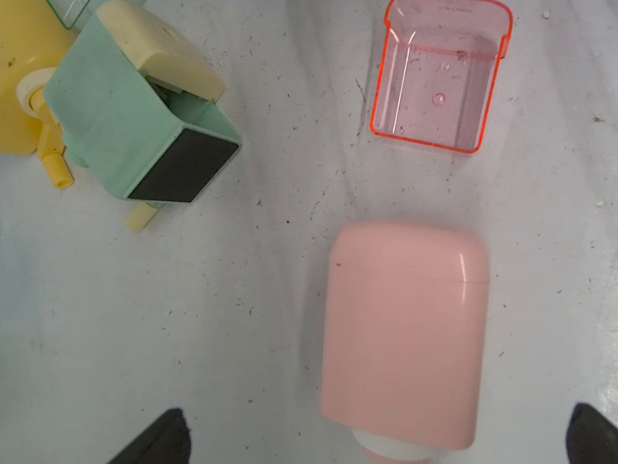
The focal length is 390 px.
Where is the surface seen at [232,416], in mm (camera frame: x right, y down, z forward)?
(-39, 93, 231)

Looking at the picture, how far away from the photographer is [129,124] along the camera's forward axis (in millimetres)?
183

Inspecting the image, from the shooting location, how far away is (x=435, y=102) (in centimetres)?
18.5

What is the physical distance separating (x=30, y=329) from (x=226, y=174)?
16.5cm

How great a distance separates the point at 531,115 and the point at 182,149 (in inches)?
6.52

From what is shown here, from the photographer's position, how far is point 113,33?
0.604 feet

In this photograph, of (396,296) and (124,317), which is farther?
(124,317)

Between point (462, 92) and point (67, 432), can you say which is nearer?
point (462, 92)

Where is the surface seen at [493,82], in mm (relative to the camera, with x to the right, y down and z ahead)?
(88, -66, 171)

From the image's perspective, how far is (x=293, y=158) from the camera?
213mm

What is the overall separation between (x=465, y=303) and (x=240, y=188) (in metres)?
0.146

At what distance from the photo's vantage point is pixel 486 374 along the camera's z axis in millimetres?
181

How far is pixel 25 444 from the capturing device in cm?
28.6

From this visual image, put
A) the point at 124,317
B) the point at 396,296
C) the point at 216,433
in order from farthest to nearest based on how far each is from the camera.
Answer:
the point at 124,317, the point at 216,433, the point at 396,296

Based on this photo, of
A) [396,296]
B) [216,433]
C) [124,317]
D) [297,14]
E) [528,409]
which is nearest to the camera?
[396,296]

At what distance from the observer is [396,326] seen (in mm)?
121

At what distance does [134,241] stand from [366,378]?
179 millimetres

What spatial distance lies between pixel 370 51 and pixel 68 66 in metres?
0.143

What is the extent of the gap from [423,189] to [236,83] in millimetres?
119

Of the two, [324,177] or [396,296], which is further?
[324,177]

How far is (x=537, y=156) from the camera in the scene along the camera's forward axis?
16.9 cm

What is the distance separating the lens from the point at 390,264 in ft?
0.395

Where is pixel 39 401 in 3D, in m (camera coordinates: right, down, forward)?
(-0.165, 0.097, 0.281)
